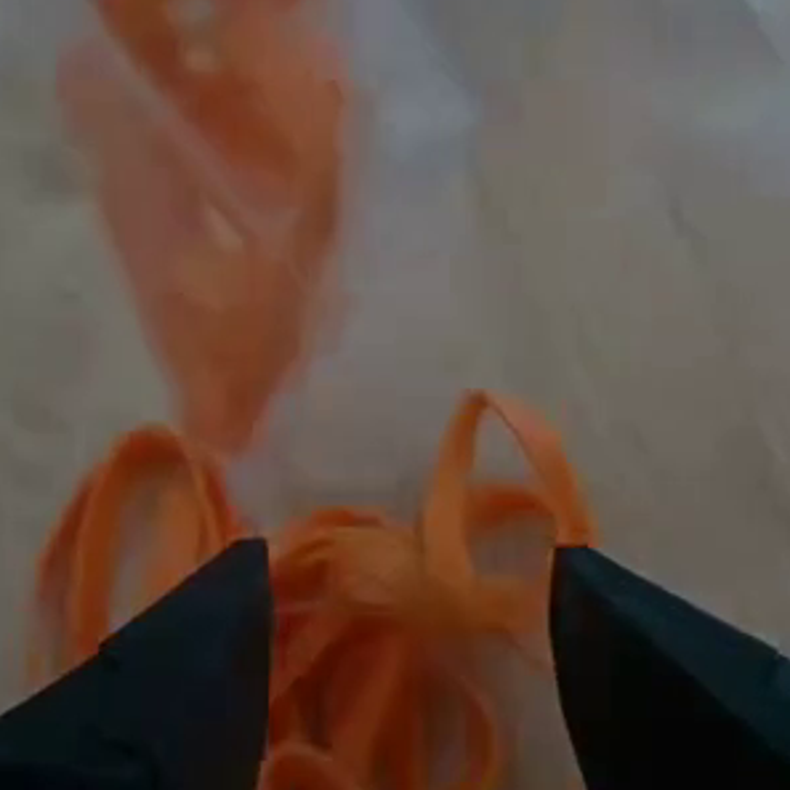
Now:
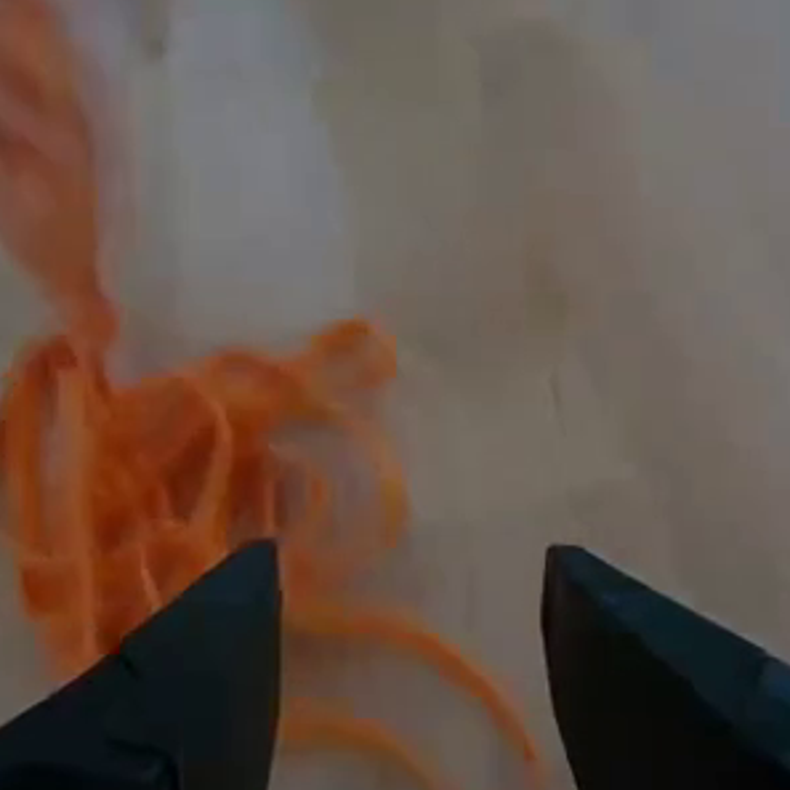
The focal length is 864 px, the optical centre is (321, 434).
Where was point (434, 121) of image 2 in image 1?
[626, 228]
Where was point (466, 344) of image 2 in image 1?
[679, 541]
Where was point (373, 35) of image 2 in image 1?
[546, 104]
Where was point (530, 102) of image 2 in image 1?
[744, 228]
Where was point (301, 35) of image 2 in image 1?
[458, 86]
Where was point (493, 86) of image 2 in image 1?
[697, 198]
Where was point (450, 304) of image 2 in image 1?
[656, 480]
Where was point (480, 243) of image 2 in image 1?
[690, 403]
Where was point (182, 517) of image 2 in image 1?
[310, 736]
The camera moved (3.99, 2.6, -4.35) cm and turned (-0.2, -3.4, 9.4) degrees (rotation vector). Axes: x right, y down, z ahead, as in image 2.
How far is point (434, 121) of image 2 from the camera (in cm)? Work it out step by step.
Same point in image 1: (626, 228)
Lens distortion: small
Corrected for the turn = (626, 228) rotated by (0.2, 3.4, -9.4) degrees = (646, 168)
Disparity in x = 646 - 434 = 212 px
Pixels from centre = 646 - 321 = 325 px
Depth = (focal length × move right - pixels from centre × move ahead) / disparity = (864 × 3.99 - 325 × (-4.35)) / 212 = (3447.36 - (-1413.75)) / 212 = 4861.11 / 212 = 22.9 cm
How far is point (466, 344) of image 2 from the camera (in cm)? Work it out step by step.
Same point in image 1: (679, 541)
Lens distortion: small
Corrected for the turn = (679, 541) rotated by (0.2, 3.4, -9.4) degrees = (753, 475)
Disparity in x = 753 - 466 = 287 px
Pixels from centre = 753 - 321 = 432 px
Depth = (focal length × move right - pixels from centre × move ahead) / disparity = (864 × 3.99 - 432 × (-4.35)) / 287 = (3447.36 - (-1879.2)) / 287 = 5326.56 / 287 = 18.6 cm
